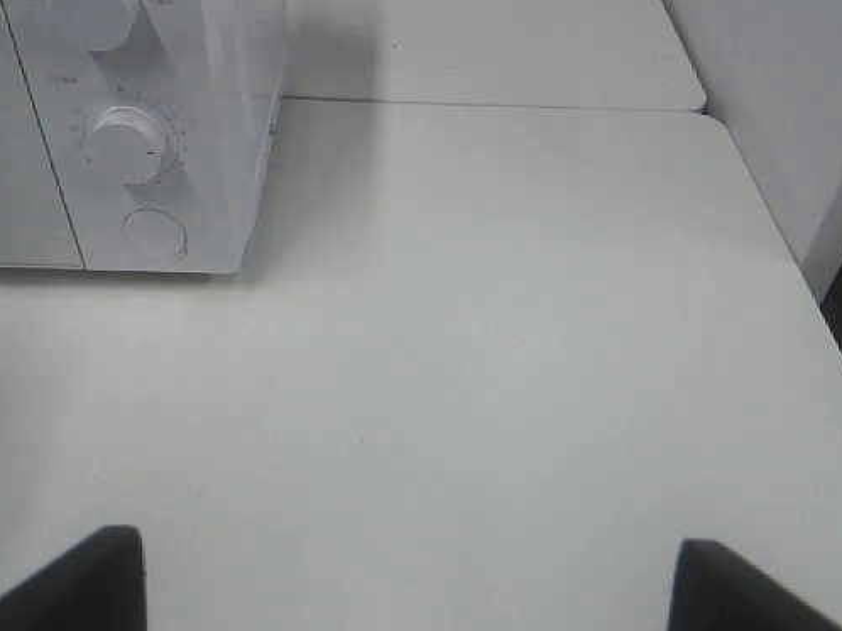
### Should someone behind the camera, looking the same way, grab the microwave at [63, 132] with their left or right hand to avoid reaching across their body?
left

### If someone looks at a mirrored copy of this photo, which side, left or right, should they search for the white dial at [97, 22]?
right

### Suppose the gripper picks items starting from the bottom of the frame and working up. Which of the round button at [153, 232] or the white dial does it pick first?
the round button

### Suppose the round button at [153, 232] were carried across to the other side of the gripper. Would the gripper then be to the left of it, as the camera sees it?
yes

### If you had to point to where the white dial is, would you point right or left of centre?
left

